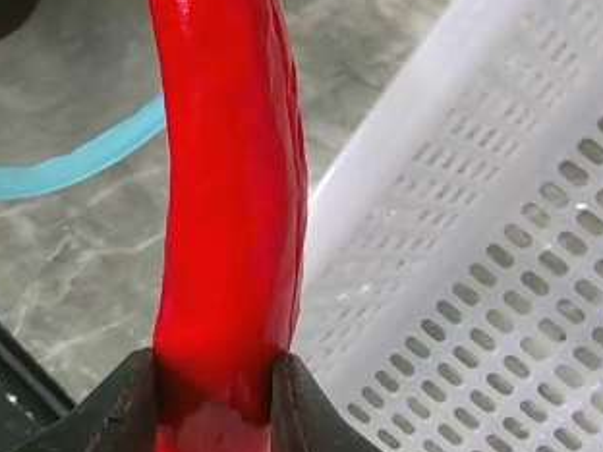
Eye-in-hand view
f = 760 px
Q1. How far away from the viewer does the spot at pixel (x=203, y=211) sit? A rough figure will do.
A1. As far as I can tell, the spot at pixel (x=203, y=211) is 5 in from the camera.

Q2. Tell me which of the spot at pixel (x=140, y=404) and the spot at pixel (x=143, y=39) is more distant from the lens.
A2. From the camera's viewpoint, the farther of the spot at pixel (x=140, y=404) and the spot at pixel (x=143, y=39) is the spot at pixel (x=143, y=39).

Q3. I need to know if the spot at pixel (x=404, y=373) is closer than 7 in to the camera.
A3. No.

